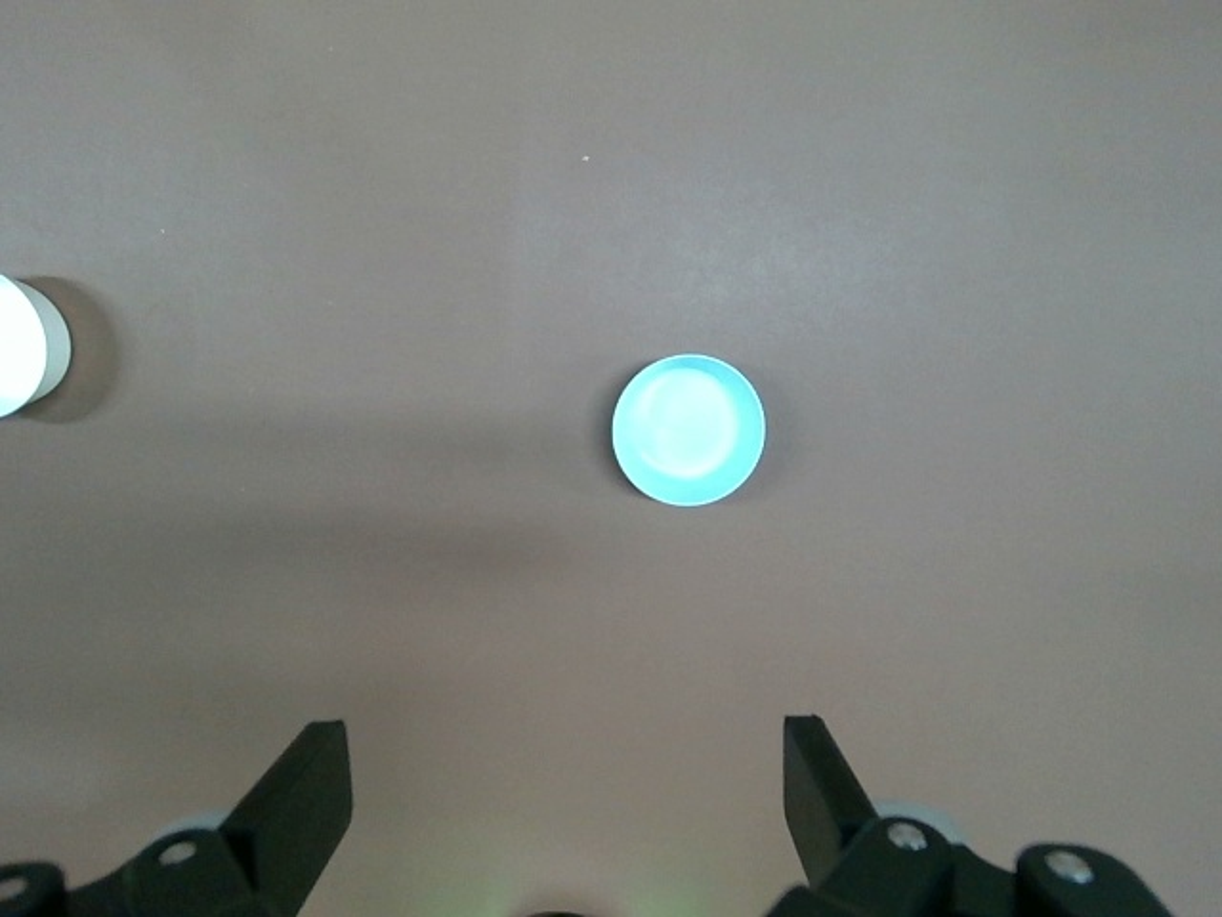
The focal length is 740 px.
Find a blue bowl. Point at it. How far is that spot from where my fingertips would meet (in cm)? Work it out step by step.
Where the fingertips would meet: pixel (567, 730), depth ≈ 16.4 cm
Blue bowl: pixel (690, 411), depth ≈ 60.8 cm
Forward = object depth - fingertip depth = 60.8 - 16.4 = 44.4 cm
Right of the fingertips ≈ 7.2 cm
Down from the fingertips ≈ -10.1 cm
Total distance = √(forward² + right² + down²) = √(44.4² + 7.2² + (-10.1)²) = 46.1 cm
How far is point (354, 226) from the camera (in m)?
0.588
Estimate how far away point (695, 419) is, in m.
0.610
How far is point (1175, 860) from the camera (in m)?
0.697
